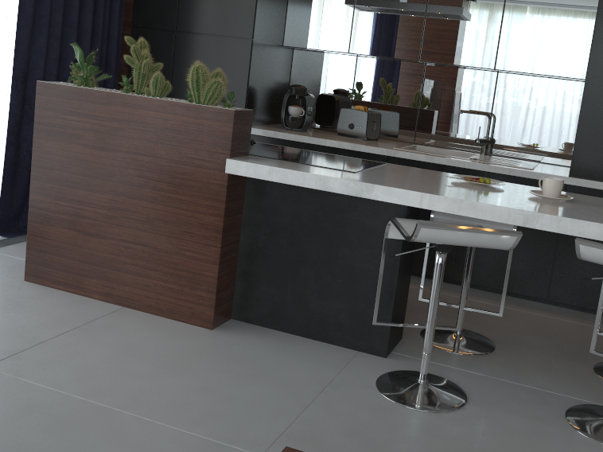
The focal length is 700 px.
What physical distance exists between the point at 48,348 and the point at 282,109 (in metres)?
2.44

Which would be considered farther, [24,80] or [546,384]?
[24,80]

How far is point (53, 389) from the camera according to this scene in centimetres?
245

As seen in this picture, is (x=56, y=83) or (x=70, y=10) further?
(x=70, y=10)

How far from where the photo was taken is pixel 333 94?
5.03m

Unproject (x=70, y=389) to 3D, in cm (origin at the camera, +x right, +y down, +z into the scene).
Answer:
(-78, 55, 246)

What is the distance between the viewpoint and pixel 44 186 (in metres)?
3.35

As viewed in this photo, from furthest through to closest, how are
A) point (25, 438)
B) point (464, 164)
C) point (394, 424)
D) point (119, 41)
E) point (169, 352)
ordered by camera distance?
point (119, 41)
point (464, 164)
point (169, 352)
point (394, 424)
point (25, 438)

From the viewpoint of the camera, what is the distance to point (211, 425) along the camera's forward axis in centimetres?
232

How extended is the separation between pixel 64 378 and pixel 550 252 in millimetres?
2703

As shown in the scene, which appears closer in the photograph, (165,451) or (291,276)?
(165,451)

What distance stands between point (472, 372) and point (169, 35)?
9.94 ft

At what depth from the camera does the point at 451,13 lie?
14.6 feet

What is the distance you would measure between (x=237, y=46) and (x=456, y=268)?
1983 millimetres

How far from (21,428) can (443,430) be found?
1355 millimetres

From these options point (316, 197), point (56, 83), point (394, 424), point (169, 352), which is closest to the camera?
point (394, 424)

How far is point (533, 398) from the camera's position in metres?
2.79

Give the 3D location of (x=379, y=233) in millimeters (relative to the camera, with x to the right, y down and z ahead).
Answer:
(326, 31, 2947)

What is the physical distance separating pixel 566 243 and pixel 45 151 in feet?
9.18

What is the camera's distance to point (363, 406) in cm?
257

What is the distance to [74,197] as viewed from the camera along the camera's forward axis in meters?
3.30

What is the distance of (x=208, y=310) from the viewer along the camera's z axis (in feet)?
10.2

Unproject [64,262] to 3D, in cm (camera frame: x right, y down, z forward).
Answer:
(-111, 17, 337)
